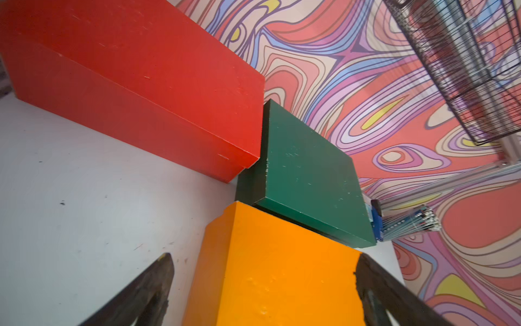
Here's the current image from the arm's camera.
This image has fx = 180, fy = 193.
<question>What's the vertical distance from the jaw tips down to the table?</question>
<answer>approximately 24.2 cm</answer>
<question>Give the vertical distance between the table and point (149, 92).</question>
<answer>approximately 11.8 cm</answer>
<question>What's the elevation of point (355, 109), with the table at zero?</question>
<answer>approximately 19.7 cm</answer>
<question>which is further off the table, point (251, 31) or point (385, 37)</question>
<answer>point (385, 37)</answer>
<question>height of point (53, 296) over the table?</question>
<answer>approximately 0.0 cm</answer>
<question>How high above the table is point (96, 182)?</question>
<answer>approximately 0.0 cm</answer>
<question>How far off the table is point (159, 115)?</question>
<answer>approximately 10.1 cm</answer>
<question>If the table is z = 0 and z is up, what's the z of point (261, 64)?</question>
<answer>approximately 11.3 cm</answer>
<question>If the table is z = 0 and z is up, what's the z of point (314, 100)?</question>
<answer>approximately 13.4 cm</answer>
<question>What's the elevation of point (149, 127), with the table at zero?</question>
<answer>approximately 6.6 cm</answer>
